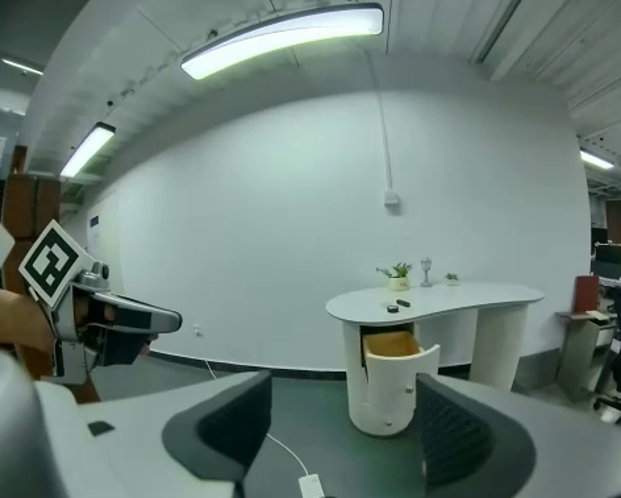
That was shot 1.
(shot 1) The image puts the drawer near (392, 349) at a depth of 81 cm.
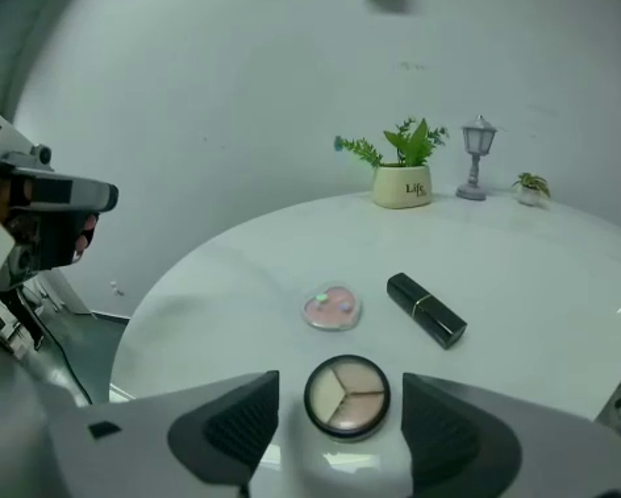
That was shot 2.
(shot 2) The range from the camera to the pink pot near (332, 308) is 17 cm.
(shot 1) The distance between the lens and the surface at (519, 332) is 65 cm.
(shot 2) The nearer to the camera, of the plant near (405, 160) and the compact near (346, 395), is the compact.
